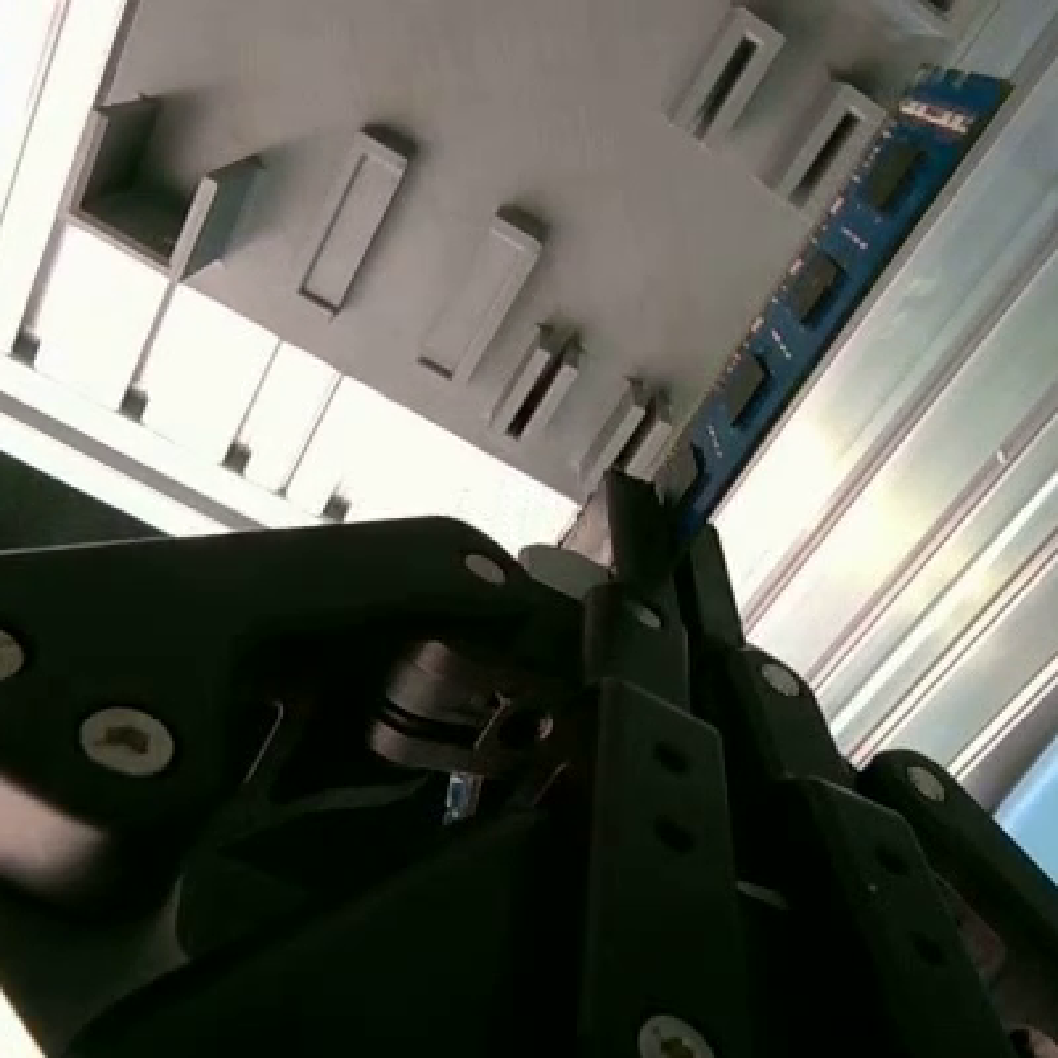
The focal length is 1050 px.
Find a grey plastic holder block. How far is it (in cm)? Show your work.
Location: (466, 324)
Endpoints: (439, 372), (528, 221)
Size in the image = √((528 - 439)² + (372 - 221)²) = 175 px
True size ≈ 5.5 cm
Depth = focal length × true size / size in the image = 1050 × 5.5 / 175 = 33.0 cm
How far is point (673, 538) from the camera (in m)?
0.153
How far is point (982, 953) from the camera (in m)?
0.112
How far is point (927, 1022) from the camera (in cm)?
7.9
